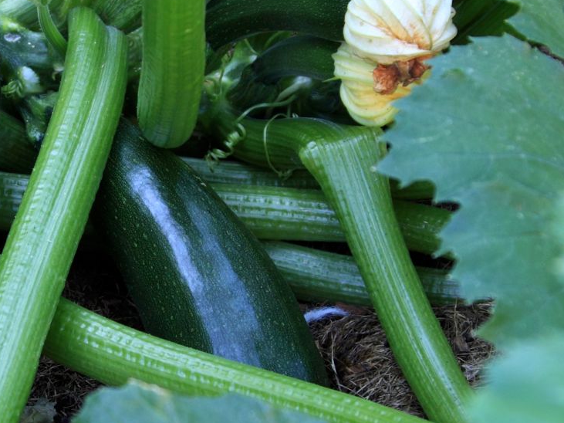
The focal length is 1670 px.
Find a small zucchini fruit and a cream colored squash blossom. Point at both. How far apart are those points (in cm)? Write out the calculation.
Small zucchini fruit: pixel (197, 263), depth ≈ 70.7 cm
Cream colored squash blossom: pixel (392, 39), depth ≈ 70.8 cm
Difference across the image ≈ 12.6 cm
Depth difference = 70.8 − 70.7 = 0.1 cm
Total distance = √(difference across the image² + depth difference²) = √(12.6² + 0.1²) = 12.6 cm
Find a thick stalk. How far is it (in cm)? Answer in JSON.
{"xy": [369, 245], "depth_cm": 72.4}
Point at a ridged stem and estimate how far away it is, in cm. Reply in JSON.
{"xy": [252, 211], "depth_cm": 77.3}
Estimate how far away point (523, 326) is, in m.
0.568
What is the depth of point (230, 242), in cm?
71.9
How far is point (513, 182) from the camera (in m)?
0.582
